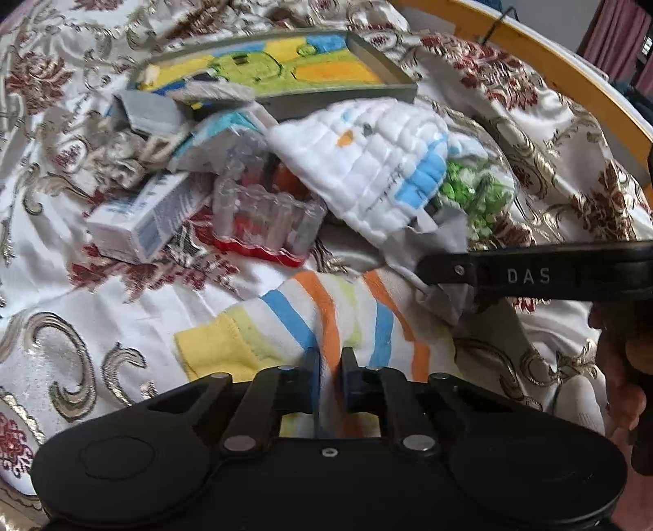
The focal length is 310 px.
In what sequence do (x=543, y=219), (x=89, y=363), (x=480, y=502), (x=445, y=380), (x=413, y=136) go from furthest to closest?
(x=543, y=219)
(x=413, y=136)
(x=89, y=363)
(x=445, y=380)
(x=480, y=502)

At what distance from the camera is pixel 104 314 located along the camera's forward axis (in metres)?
0.146

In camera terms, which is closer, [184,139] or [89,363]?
[89,363]

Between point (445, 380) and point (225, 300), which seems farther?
point (225, 300)

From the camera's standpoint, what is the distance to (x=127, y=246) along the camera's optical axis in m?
0.182

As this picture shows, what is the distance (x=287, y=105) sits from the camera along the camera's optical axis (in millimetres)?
278

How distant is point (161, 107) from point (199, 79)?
0.214 meters

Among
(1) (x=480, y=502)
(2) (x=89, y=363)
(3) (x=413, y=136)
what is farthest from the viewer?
(3) (x=413, y=136)

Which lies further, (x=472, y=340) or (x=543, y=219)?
(x=543, y=219)

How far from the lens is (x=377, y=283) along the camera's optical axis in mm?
199

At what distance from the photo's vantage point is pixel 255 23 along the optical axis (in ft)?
1.477

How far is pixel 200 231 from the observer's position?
22.9 centimetres

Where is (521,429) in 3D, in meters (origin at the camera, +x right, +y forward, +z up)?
(0.046, 0.056, -0.036)

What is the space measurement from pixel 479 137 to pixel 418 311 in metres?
0.275

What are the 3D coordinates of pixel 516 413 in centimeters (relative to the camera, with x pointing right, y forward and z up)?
(4.9, 6.3, -3.5)

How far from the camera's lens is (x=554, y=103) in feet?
1.051

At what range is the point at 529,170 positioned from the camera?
1.050 feet

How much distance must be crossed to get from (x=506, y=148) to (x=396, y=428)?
406 millimetres

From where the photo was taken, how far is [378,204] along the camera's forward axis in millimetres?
194

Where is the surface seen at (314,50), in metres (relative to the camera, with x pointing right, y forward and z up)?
(-0.027, 0.401, 0.382)

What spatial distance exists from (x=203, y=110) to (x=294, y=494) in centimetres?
28.4

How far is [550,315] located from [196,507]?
28.9 cm

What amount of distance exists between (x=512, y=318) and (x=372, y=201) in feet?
0.459
